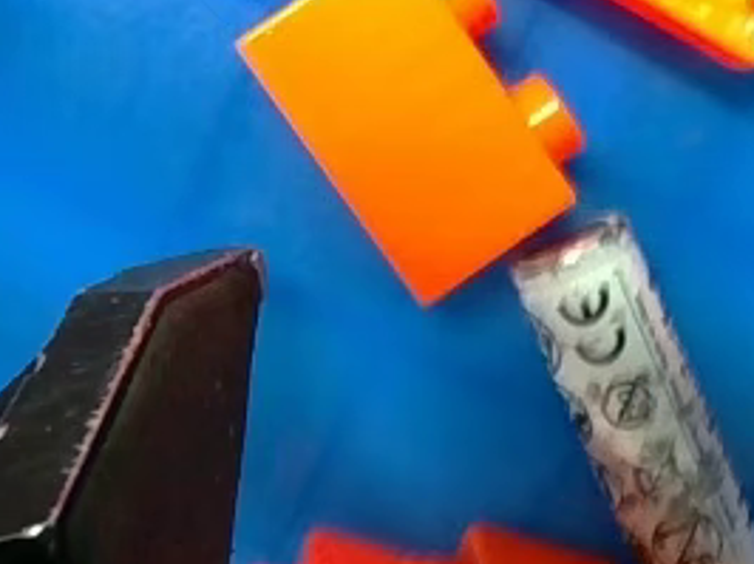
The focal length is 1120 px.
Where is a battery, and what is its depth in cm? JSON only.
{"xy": [610, 344], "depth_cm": 11.8}
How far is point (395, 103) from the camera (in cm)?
10.9
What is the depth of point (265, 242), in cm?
12.4
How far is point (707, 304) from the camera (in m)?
0.130
